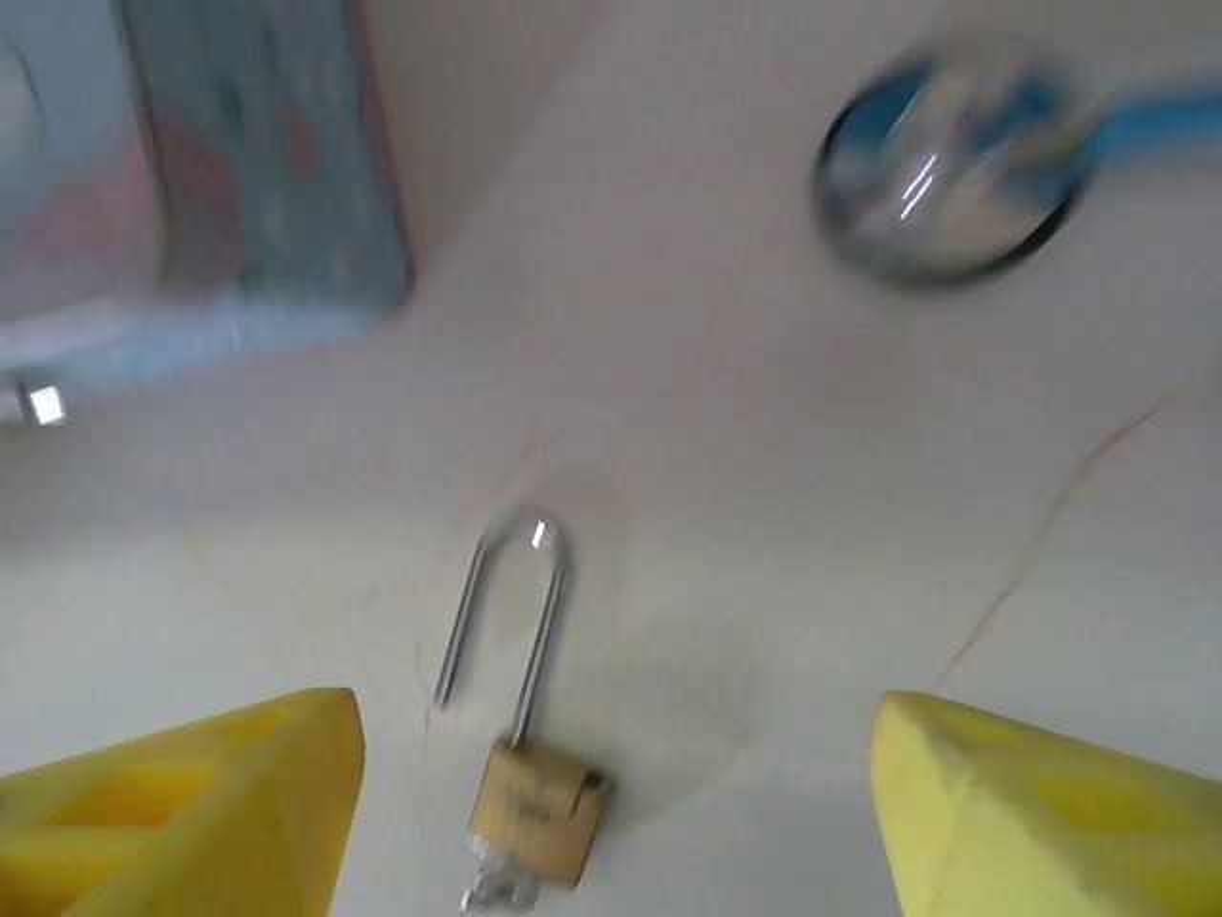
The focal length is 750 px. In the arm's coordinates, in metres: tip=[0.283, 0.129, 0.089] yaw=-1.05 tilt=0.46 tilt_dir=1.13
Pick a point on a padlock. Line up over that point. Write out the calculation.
Padlock: pixel (537, 805)
Going straight down, the gripper lands at: (710, 578)
Offset right in the picture ≈ -0.038 m
Offset up in the picture ≈ -0.053 m
Picture right, in the arm's axes = (cos(yaw), sin(yaw)) = (cos(-1.05), sin(-1.05)) = (0.498, -0.867)
Picture up, in the arm's axes = (-sin(yaw), cos(yaw)) = (0.867, 0.498)
Move = offset right · picture right + offset up · picture up = -0.038 · (0.498, -0.867) + (-0.053) · (0.867, 0.498) = (-0.065, 0.007) m
New position = tip + move = (0.283, 0.129) + (-0.065, 0.007) = (0.218, 0.136) m
Length of the move = √((-0.065)² + 0.007²) = 0.065 m
Lined up before the move (within 0.02 m)? 0.065 ≥ 0.02, so no
